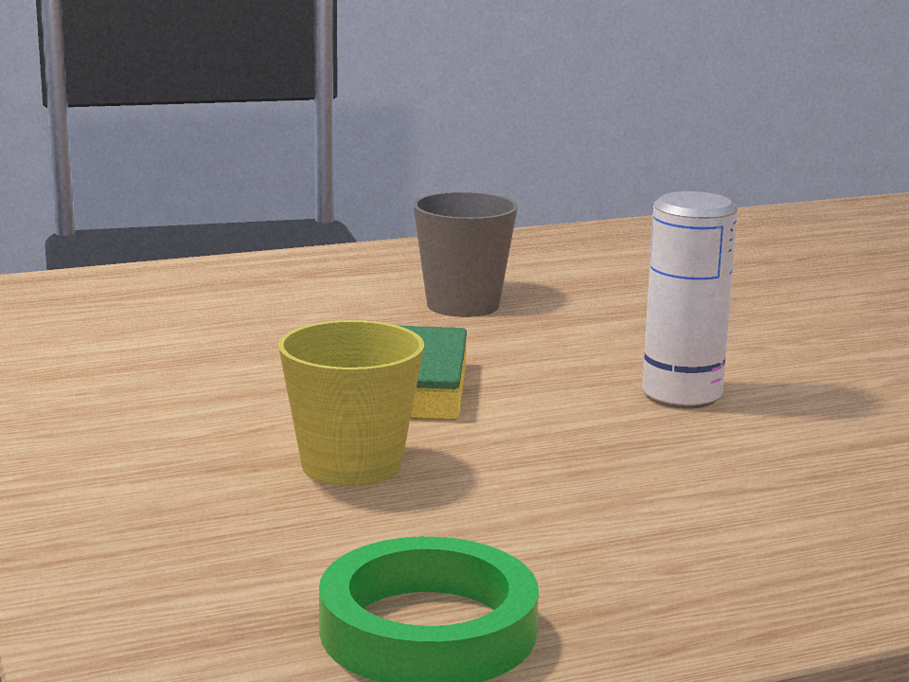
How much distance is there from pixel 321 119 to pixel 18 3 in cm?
103.7

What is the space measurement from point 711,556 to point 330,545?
20.2cm

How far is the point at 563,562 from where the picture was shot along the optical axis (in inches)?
33.12

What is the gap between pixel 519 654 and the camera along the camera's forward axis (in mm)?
742

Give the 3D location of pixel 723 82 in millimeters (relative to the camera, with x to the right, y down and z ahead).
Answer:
(590, -565, 3524)

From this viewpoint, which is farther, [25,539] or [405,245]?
[405,245]

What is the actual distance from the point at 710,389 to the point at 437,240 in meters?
0.254

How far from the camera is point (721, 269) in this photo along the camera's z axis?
1018 mm

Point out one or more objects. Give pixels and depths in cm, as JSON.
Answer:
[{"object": "can", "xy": [688, 298], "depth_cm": 101.9}]

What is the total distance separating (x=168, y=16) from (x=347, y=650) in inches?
66.13

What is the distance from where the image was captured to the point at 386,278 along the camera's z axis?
4.270 feet

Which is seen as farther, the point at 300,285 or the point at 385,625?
the point at 300,285

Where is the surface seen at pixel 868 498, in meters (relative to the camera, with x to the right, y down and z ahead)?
(0.238, 0.090, 0.923)

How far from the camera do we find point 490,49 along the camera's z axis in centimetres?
336.6

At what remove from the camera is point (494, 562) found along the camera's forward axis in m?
0.788

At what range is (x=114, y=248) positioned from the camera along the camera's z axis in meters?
2.259

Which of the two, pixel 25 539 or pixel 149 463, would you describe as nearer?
pixel 25 539

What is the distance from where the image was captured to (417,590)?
0.807 metres
